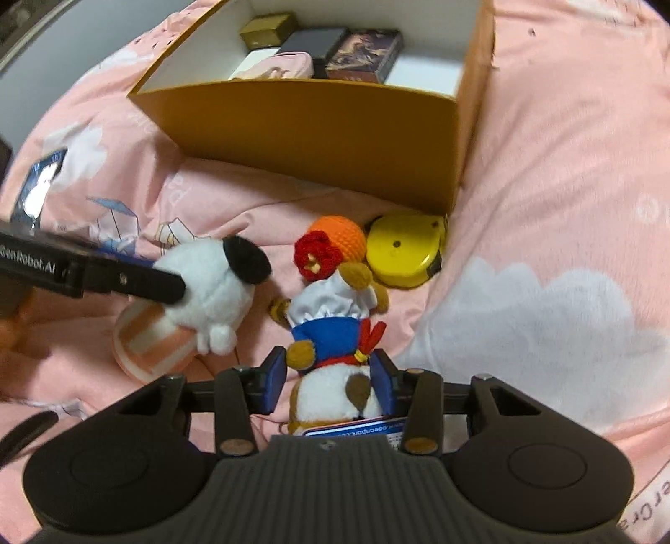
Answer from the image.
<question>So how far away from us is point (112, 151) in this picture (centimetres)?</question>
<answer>25.4 cm</answer>
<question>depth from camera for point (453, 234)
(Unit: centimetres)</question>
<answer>19.4 cm</answer>
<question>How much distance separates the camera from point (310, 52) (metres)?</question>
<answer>0.265 m</answer>
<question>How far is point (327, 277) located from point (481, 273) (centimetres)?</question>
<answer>8.9 cm</answer>
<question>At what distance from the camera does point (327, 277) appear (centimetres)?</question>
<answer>18.8 cm</answer>
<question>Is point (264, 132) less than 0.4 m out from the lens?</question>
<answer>Yes</answer>
